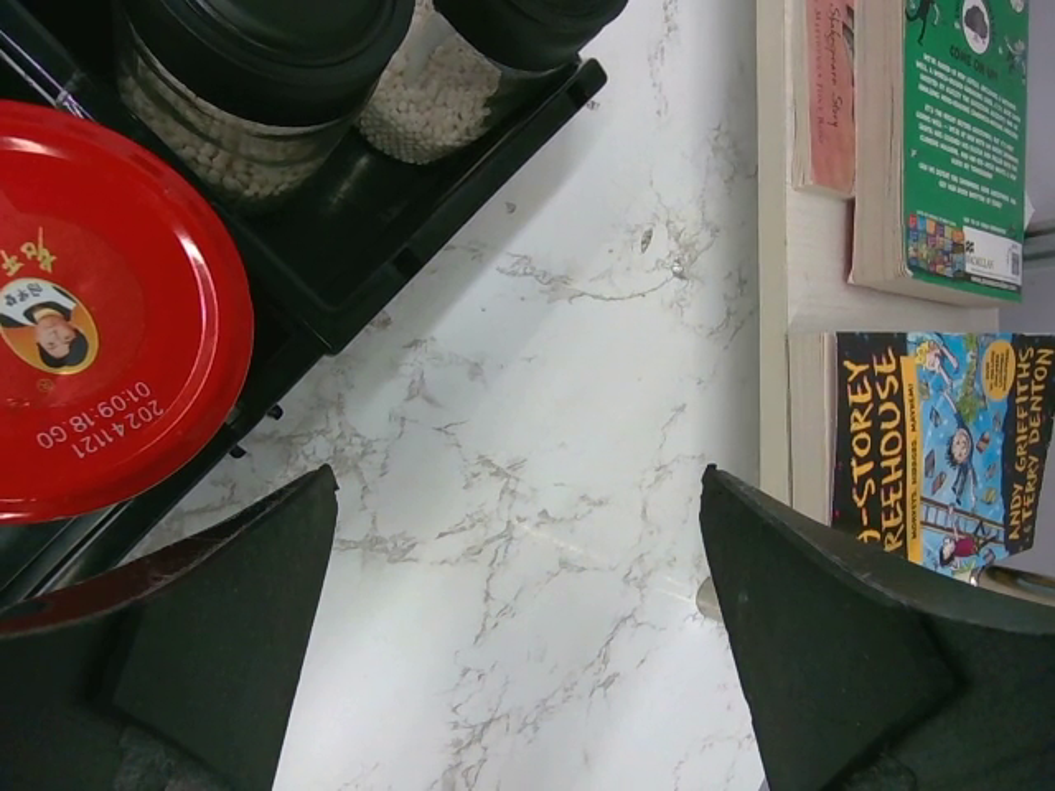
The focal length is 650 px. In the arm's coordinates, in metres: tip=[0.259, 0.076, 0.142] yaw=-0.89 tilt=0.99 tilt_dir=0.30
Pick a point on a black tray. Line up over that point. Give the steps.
Black tray: at (327, 259)
Going straight down, the gripper lands at: (359, 455)
Offset right in the picture: about -0.015 m
Offset up in the picture: about 0.077 m
Picture right, in the arm's axes = (cos(yaw), sin(yaw)) = (cos(-0.89), sin(-0.89)) = (0.629, -0.777)
Picture up, in the arm's axes = (-sin(yaw), cos(yaw)) = (0.777, 0.629)
Move = offset right * picture right + offset up * picture up = -0.015 * (0.629, -0.777) + 0.077 * (0.777, 0.629) = (0.050, 0.060) m
Goal = tip + move = (0.259, 0.076) + (0.050, 0.060) = (0.309, 0.136) m
Length of the move = sqrt(0.050^2 + 0.060^2) = 0.078 m
Already lined up (within 0.02 m)? 0.078 >= 0.02, so no
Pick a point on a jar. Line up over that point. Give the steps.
Jar: at (248, 86)
Going straight down, the gripper lands at: (359, 455)
Offset right in the picture: about -0.056 m
Offset up in the picture: about 0.089 m
Picture right, in the arm's axes = (cos(yaw), sin(yaw)) = (cos(-0.89), sin(-0.89)) = (0.629, -0.777)
Picture up, in the arm's axes = (-sin(yaw), cos(yaw)) = (0.777, 0.629)
Move = offset right * picture right + offset up * picture up = -0.056 * (0.629, -0.777) + 0.089 * (0.777, 0.629) = (0.034, 0.099) m
Goal = tip + move = (0.259, 0.076) + (0.034, 0.099) = (0.293, 0.175) m
Length of the move = sqrt(0.034^2 + 0.099^2) = 0.105 m
Already lined up (within 0.02 m)? 0.105 >= 0.02, so no
